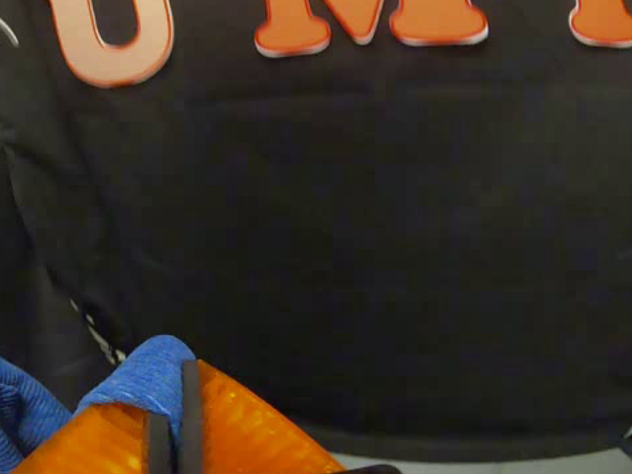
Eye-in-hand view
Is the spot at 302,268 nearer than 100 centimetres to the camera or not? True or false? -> True
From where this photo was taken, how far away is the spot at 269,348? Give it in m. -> Maybe 0.941 metres.
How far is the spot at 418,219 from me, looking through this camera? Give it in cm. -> Around 71.8 centimetres.
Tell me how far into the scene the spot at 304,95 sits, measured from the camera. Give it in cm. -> 63.9 centimetres from the camera.
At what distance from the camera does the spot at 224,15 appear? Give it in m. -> 0.580 metres from the camera.
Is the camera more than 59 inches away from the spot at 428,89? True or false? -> False
